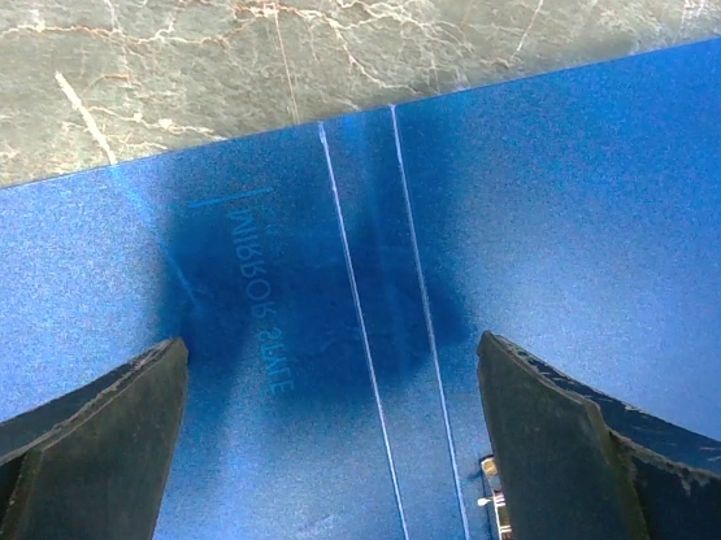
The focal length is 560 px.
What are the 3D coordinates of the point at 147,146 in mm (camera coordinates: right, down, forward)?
(-53, -31, 137)

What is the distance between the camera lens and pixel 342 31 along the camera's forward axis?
139 millimetres

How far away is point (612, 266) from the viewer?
160 mm

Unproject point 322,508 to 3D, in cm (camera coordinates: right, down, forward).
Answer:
(-1.1, 6.9, 16.0)

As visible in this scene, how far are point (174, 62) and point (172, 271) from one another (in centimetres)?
5.1

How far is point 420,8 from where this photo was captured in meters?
0.14

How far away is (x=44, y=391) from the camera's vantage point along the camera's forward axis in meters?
0.14

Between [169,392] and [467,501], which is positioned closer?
[169,392]

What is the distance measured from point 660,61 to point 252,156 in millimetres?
110

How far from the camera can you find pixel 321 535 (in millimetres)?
162

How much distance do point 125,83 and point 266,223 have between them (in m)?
0.05

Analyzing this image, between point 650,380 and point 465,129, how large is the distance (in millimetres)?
93

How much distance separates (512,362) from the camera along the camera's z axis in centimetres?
12.2

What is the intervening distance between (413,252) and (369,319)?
2.2cm

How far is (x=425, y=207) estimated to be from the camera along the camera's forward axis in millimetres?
150

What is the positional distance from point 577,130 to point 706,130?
1.46 inches

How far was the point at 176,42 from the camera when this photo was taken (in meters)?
0.13

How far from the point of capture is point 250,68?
0.14m

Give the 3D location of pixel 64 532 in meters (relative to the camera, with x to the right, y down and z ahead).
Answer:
(-0.044, 0.039, 0.080)
